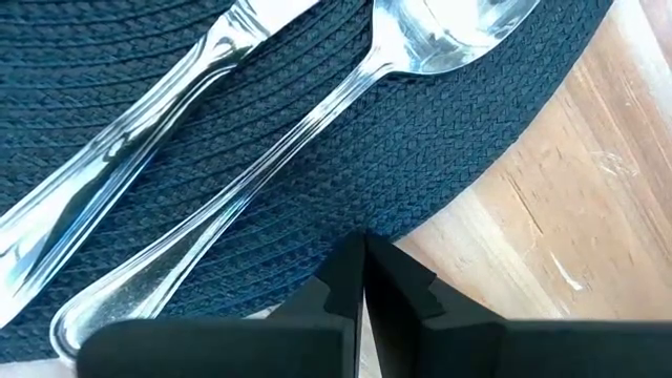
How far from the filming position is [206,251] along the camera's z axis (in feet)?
0.338

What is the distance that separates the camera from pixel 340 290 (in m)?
0.066

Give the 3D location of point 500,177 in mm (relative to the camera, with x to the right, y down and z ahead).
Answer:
(60, -4, 123)

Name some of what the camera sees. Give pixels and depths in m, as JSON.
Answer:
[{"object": "spoon", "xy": [314, 116], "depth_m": 0.101}, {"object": "knife", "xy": [158, 116], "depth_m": 0.093}]

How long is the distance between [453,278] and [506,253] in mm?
23

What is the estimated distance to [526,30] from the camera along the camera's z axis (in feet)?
0.352

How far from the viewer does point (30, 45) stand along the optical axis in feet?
0.285

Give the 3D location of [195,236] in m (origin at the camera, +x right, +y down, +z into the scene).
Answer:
(-0.041, 0.014, 0.102)

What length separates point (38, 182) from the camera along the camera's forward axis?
0.091m

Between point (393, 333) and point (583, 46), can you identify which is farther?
point (583, 46)

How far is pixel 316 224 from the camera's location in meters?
0.108

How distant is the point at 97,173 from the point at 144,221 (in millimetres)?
18

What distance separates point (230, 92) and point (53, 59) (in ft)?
0.148

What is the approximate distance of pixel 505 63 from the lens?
10.9 centimetres

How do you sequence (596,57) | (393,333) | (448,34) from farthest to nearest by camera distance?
(596,57)
(448,34)
(393,333)

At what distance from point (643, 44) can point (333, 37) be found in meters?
0.116

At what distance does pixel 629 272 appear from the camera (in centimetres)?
14.2
